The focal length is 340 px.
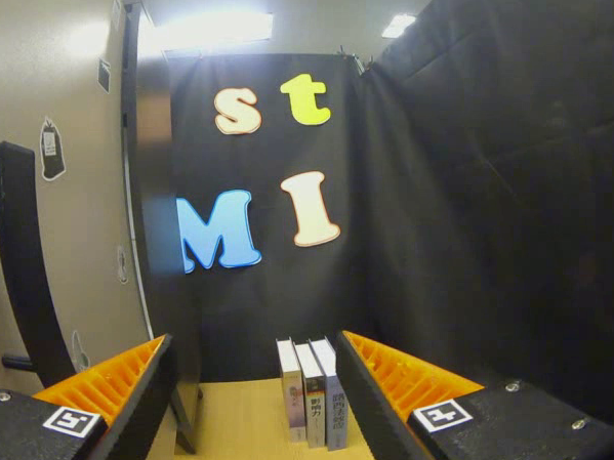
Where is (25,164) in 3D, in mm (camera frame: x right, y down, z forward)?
(-122, -29, 99)

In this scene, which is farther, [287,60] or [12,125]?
[287,60]

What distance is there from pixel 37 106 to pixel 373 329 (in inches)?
43.80

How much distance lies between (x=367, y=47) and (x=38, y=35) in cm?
325.4

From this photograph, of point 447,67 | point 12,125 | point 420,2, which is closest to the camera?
point 12,125

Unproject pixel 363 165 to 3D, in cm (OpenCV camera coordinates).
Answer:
(21.1, -26.1, 115.1)

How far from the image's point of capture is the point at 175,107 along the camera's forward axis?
3.419ft

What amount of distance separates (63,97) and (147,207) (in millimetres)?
234

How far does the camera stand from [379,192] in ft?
3.537

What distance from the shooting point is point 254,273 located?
1.045 m

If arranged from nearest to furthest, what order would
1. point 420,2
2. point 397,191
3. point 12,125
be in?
1. point 12,125
2. point 397,191
3. point 420,2

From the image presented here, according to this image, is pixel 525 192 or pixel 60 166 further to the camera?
pixel 525 192

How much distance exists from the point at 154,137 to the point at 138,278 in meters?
0.265

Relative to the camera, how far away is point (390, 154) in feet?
3.518

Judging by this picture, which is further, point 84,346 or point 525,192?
point 525,192

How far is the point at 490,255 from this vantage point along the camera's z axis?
0.728 metres

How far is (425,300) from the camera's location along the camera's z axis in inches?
35.95

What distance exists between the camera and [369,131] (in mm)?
1145

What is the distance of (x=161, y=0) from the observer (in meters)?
1.661

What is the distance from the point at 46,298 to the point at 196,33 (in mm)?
2865

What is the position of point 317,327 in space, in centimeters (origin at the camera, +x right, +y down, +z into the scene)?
(4.3, 37.1, 104.8)

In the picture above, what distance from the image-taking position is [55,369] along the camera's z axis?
0.107 m

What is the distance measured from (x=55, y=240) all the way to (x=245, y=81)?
1163 mm
